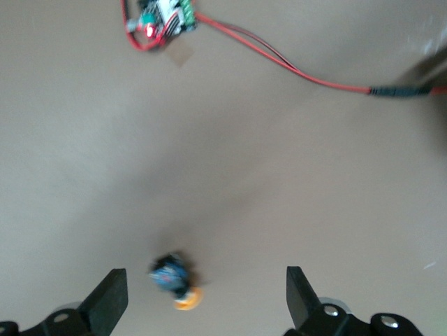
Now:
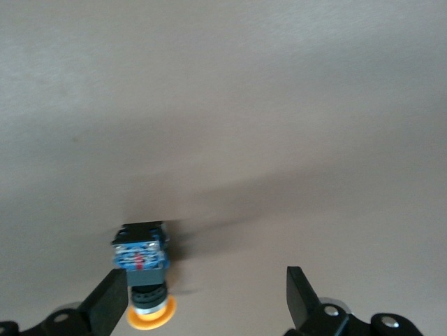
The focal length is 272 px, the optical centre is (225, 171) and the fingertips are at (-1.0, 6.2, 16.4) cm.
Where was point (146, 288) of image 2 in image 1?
[177, 288]
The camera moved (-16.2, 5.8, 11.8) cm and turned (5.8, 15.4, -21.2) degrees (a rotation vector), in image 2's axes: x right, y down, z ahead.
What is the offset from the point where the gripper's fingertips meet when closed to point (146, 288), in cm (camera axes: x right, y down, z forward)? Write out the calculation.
In image 1: (177, 288)
Lens distortion: small
Without the rotation = (177, 288) rotated by (-5.8, -15.4, 21.2) degrees = (39, 293)
Shift in x = 39 - 146 = -107 px
Pixels from centre = 39 - 225 = -186 px
Depth = (focal length * move right - pixels from centre * move ahead) / shift = (272 * (-16.2) - (-186) * 11.8) / (-107) = (-4406.4 - (-2194.8)) / (-107) = -2211.6 / (-107) = 20.7 cm
Right of the camera = (x - centre x) * depth / focal length = (146 - 225) * 20.7 / 272 = -6.0 cm
Down from the camera = (y - centre y) * depth / focal length = (288 - 171) * 20.7 / 272 = 8.9 cm
Offset = (right, down, depth) - fingertips = (-6.0, 8.9, 20.7) - (-1.0, 6.2, 16.4) = (-5.0, 2.7, 4.3) cm
Is that point where the fingertips would close? no
